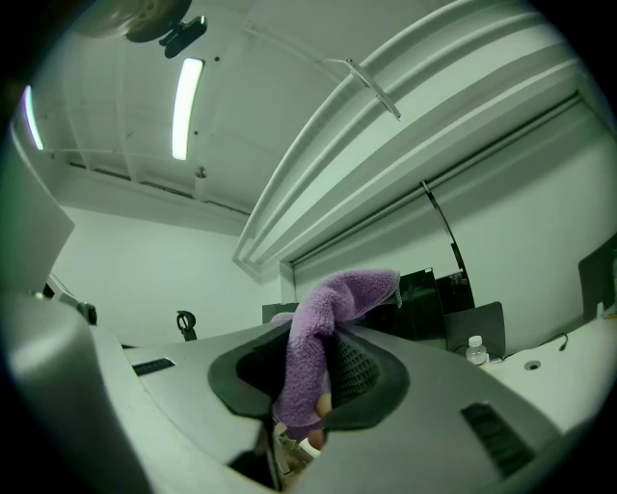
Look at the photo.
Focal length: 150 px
Input: I need to know if the point at 440,260 is closer than 0.5 meters to the camera.
Options: No | Yes
Output: No
Input: which is nearer, the point at 253,204 or the point at 314,241
Options: the point at 253,204 | the point at 314,241
Output: the point at 314,241
Input: Does the gap between the lens and the point at 251,154 exceed 0.95 meters?
Options: Yes | No
Output: Yes
Input: What is the Euclidean distance between the point at 314,241 and the point at 190,242?
Options: 4.05 meters | 2.15 meters
Output: 2.15 meters
Input: The point at 221,233 and the point at 190,242: which of them is farther from the lens?
Options: the point at 190,242 | the point at 221,233
Output: the point at 221,233
Input: How far off is the point at 267,264 from whoever took this picture?
Options: 2.45 meters | 3.79 meters | 5.84 meters
Output: 2.45 meters
Input: Find the distance between the point at 251,154 and the point at 267,264.
Options: 8.74 meters | 4.03 meters | 18.92 meters | 1.86 meters
Output: 1.86 meters
Input: Please determine how far apart the point at 440,260 and the point at 253,204 are.
Options: 3.32 meters | 1.51 meters
Output: 3.32 meters
